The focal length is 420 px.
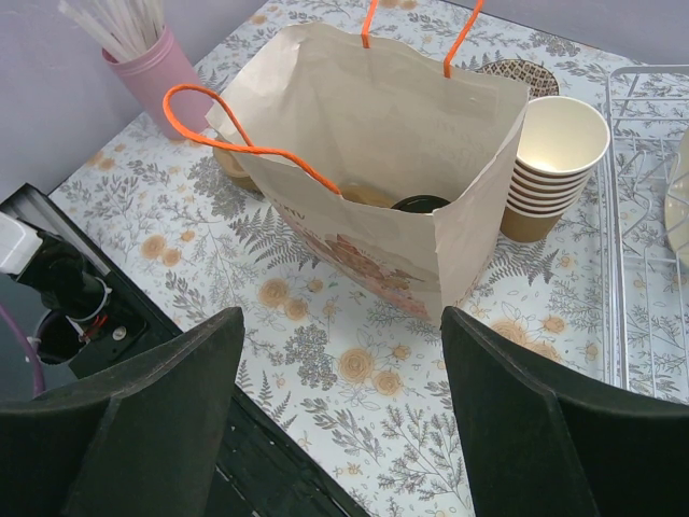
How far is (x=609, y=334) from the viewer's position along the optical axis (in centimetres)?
45.4

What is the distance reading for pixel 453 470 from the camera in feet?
1.40

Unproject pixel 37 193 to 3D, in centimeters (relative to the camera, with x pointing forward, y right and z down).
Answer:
(73.3, -53.9, -12.2)

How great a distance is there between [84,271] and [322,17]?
61.3 centimetres

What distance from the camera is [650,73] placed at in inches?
23.35

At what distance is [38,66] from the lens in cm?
65.7

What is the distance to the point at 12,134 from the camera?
0.68 m

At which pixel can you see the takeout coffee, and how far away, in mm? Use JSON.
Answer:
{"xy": [420, 203], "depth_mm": 429}

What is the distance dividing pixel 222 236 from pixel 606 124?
48.3 centimetres

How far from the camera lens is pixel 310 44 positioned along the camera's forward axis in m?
0.36

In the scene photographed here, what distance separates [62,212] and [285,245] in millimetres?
413

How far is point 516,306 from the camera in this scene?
1.597 ft

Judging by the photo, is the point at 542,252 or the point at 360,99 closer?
the point at 360,99

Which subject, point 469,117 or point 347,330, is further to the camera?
point 347,330

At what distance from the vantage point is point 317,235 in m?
0.39

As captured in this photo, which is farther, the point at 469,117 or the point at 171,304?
the point at 171,304

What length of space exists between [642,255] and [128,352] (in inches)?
25.58

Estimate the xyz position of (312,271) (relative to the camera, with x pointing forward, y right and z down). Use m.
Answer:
(0.559, -0.042, 0.011)
